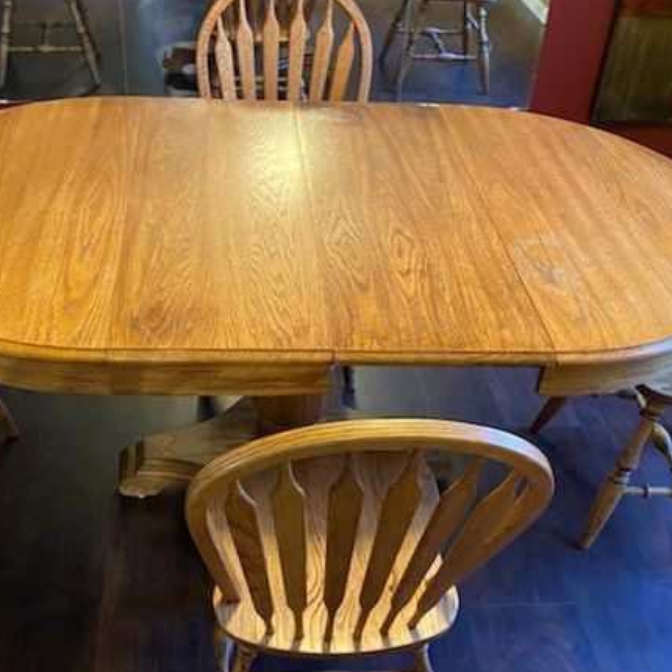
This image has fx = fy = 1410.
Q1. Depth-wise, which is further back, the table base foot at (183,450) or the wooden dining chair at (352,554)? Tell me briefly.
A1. Looks like the table base foot.

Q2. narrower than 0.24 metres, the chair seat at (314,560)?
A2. no

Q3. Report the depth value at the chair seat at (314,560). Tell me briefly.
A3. It's roughly 2.36 metres from the lens.

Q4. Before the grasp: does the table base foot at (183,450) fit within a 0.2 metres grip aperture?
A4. yes

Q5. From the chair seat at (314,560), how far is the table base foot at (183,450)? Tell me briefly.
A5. About 0.69 metres apart.

